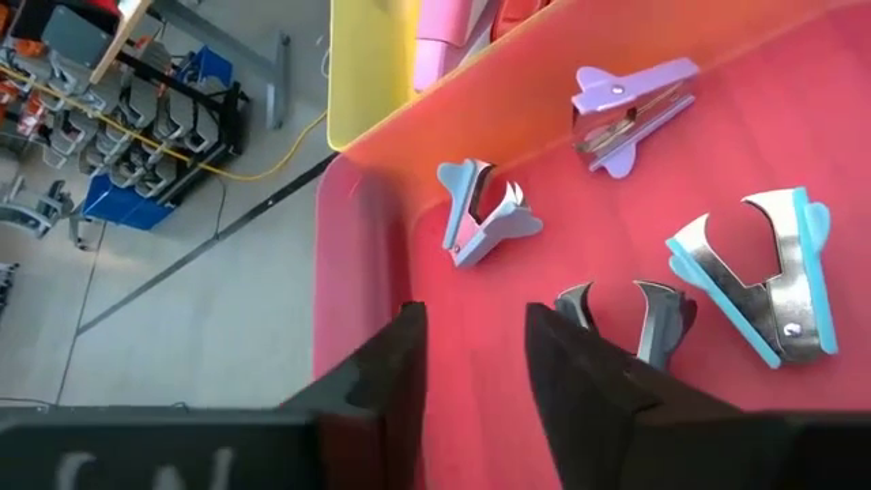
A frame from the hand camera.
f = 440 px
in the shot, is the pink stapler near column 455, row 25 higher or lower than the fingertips Higher.
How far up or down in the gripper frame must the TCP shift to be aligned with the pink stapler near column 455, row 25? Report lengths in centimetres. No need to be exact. Up 9 centimetres.
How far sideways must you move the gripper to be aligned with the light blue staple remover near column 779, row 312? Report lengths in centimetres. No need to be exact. Right 10 centimetres.
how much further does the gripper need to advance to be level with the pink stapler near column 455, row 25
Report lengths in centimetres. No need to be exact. 16 centimetres.
